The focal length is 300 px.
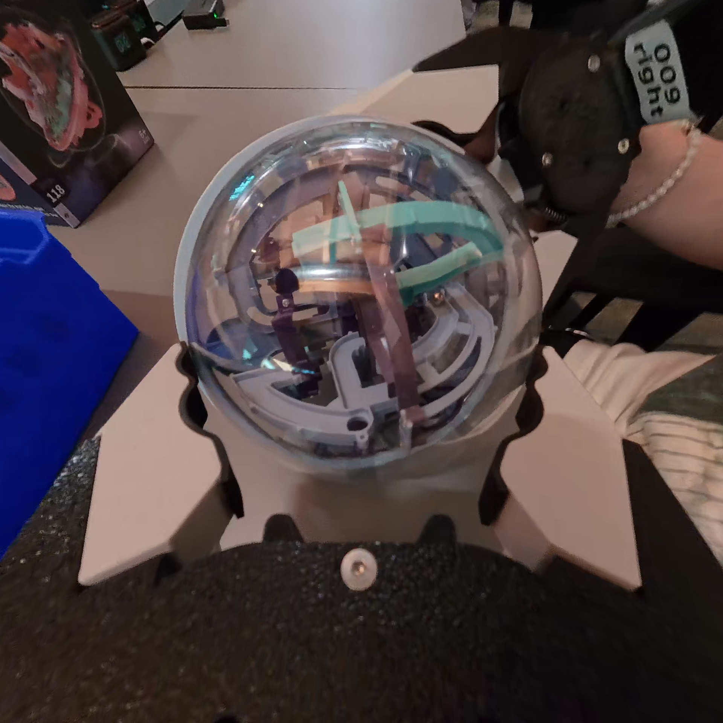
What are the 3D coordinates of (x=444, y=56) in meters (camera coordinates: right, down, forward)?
(0.037, -0.134, 0.133)

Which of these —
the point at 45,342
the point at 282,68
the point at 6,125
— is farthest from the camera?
the point at 282,68

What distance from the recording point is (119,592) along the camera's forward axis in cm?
5.1

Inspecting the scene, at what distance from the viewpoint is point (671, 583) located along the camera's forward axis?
0.171 ft

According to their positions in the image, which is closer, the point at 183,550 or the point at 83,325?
the point at 183,550

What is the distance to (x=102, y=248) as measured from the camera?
0.997ft

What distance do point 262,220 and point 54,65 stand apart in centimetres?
36.9

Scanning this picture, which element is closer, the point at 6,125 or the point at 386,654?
the point at 386,654

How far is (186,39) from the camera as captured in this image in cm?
57.5

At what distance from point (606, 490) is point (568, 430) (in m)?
0.018

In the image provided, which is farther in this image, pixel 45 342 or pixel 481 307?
pixel 45 342

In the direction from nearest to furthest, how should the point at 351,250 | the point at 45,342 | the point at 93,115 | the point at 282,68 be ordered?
the point at 351,250, the point at 45,342, the point at 93,115, the point at 282,68

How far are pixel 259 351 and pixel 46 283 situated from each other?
16.2cm

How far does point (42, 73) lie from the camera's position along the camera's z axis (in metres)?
0.272

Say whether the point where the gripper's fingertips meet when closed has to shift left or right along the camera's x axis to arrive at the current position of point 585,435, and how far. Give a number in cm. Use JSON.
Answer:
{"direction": "right", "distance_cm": 5.9}

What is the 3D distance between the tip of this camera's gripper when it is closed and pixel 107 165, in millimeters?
394

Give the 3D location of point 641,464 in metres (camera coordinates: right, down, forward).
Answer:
(0.067, 0.025, 0.072)

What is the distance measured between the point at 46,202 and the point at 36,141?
0.050m

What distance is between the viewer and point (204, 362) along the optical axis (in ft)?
0.387

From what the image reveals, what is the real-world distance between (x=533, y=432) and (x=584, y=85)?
17.4cm

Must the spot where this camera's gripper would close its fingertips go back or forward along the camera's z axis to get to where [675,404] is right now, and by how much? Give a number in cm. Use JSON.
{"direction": "forward", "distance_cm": 5.5}

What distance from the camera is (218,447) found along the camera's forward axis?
0.076 metres

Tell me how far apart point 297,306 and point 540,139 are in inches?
5.75

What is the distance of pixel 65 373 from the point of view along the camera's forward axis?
0.194m

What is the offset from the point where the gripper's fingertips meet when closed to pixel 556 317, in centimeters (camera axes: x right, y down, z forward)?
(61.8, -12.6, 80.7)

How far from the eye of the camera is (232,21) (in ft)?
2.015

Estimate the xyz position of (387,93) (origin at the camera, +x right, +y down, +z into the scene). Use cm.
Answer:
(1.2, -11.8, 13.4)
